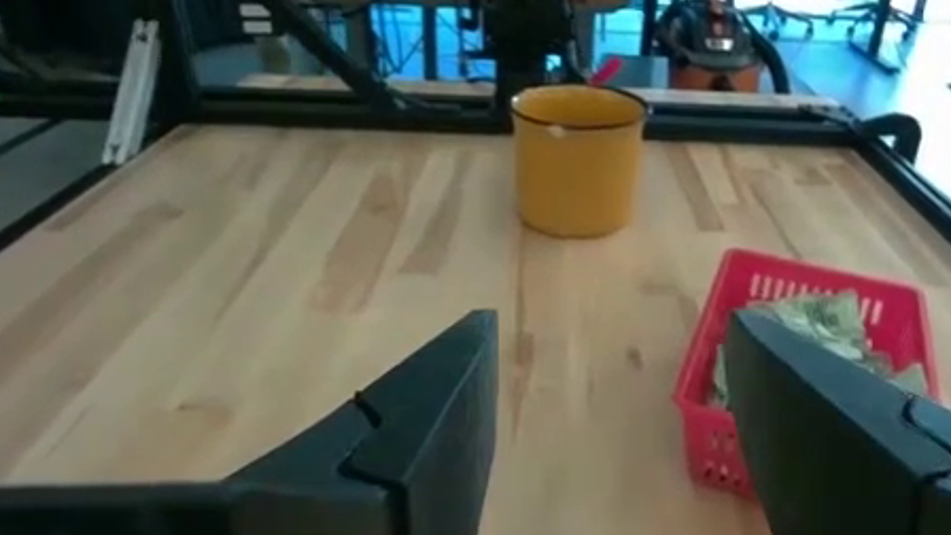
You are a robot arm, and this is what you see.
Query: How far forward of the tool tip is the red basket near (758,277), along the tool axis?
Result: 286 mm
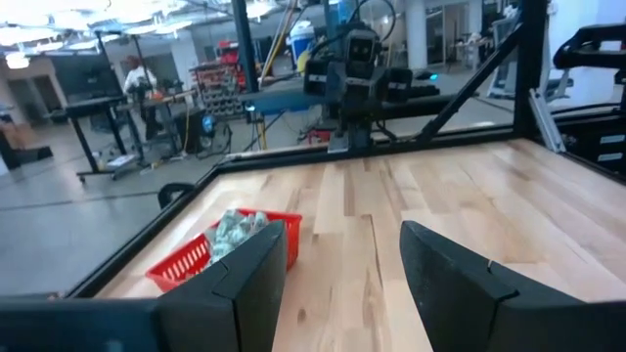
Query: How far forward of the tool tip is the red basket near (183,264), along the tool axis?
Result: 189 mm
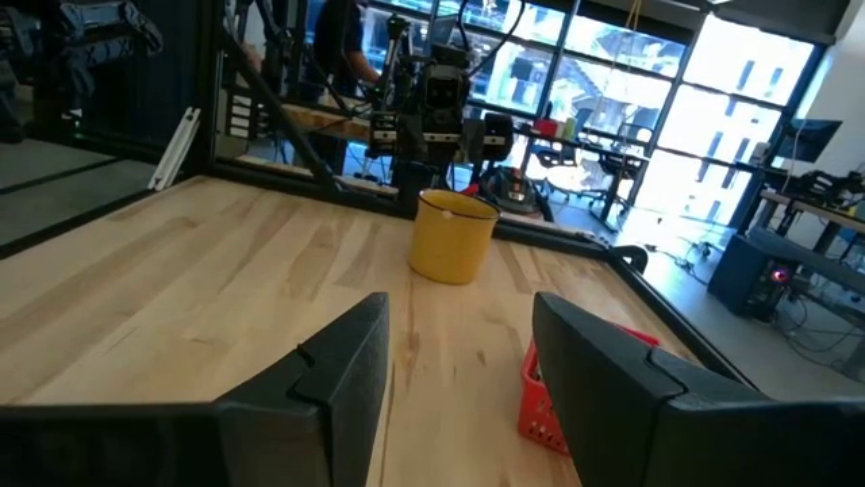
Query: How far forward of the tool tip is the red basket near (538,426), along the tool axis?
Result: 159 mm
